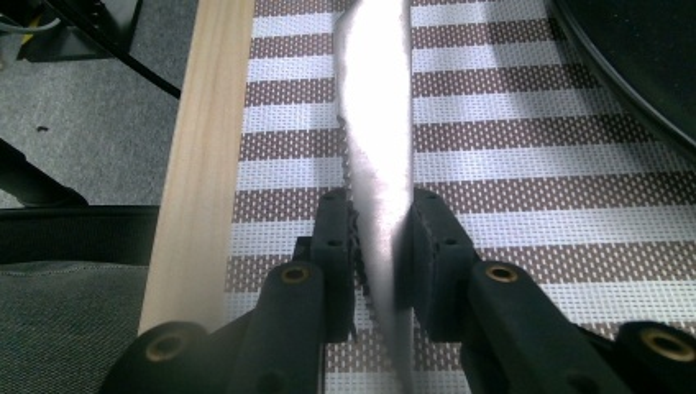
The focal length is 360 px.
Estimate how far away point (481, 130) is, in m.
0.12
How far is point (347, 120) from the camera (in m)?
0.09
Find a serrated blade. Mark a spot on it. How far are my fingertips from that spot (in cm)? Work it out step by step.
Where the fingertips would meet: at (375, 217), depth ≈ 11.2 cm
Serrated blade: at (373, 27), depth ≈ 9.4 cm
Forward = object depth - fingertip depth = 9.4 - 11.2 = -1.8 cm
Right of the fingertips ≈ -0.2 cm
Down from the fingertips ≈ -5.1 cm
Distance = sqrt(forward^2 + right^2 + down^2) = sqrt((-1.8)^2 + (-0.2)^2 + (-5.1)^2) = 5.4 cm
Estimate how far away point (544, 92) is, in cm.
12.8
